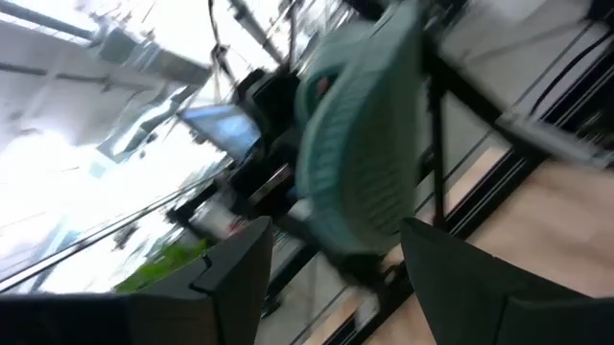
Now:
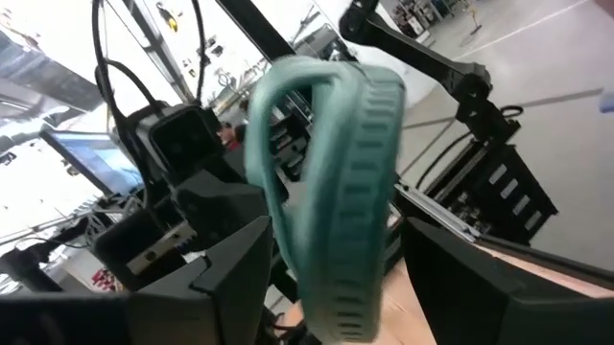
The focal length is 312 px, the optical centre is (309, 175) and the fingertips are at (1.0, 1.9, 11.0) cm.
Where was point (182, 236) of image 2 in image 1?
[283, 175]
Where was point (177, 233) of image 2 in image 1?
[280, 173]
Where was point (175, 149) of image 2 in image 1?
[273, 108]
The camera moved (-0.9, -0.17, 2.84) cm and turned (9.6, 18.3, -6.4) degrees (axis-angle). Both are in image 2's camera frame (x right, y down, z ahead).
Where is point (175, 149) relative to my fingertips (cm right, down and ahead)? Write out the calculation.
Match in image 1: (273, 108)
Lens distortion: small
Without the rotation = (273, 108) rotated by (-9.6, -18.3, 6.4) degrees = (172, 148)
Parallax in x = 172 − 175 = -3 px, too small to triangulate
Depth by eye ≈ 24.8 cm
Right of the camera ≈ -10.8 cm
Down from the camera ≈ -2.1 cm
From the fingertips = (right, down, depth) − fingertips = (-10.8, -2.1, 24.8) − (1.0, 1.9, 11.0) = (-11.8, -4.0, 13.8) cm
Between the fingers? no
